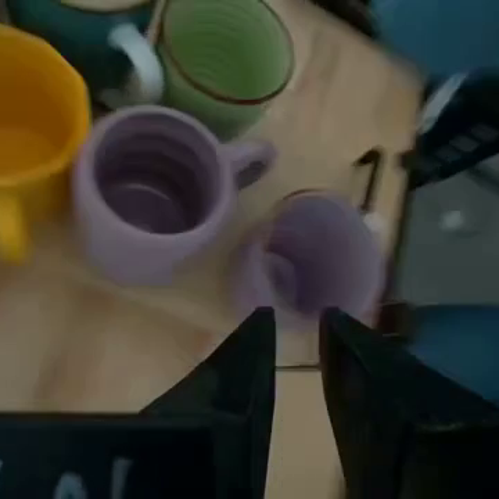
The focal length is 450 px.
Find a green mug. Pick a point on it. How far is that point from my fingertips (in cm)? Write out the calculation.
Where the fingertips would meet: pixel (305, 331), depth: about 11.0 cm
Green mug: pixel (226, 51), depth: about 30.4 cm
Ahead = object depth - fingertip depth = 30.4 - 11.0 = 19.4 cm
Right of the fingertips: about -3.6 cm
Down from the fingertips: about -15.6 cm
Straight-line distance = sqrt(ahead^2 + right^2 + down^2) = sqrt(19.4^2 + (-3.6)^2 + (-15.6)^2) = 25.2 cm
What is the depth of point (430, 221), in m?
2.248
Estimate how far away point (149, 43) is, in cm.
26.3
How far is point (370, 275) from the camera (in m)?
0.290
